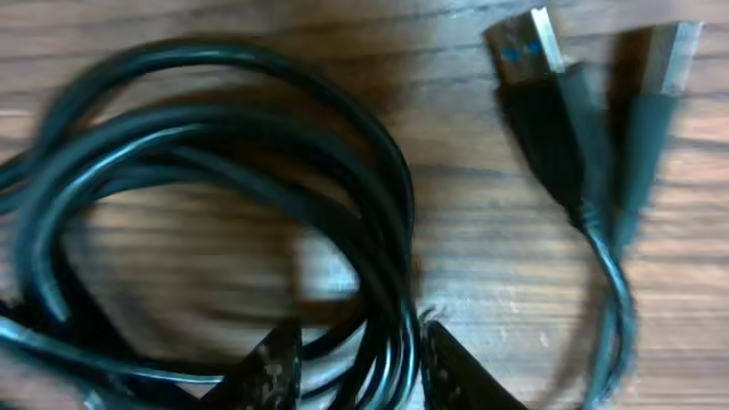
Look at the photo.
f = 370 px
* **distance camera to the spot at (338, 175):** 8.7cm
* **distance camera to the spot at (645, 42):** 7.9cm
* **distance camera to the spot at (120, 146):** 8.2cm
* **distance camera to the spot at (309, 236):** 9.7cm
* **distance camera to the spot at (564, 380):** 11.9cm
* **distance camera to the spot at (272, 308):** 10.6cm
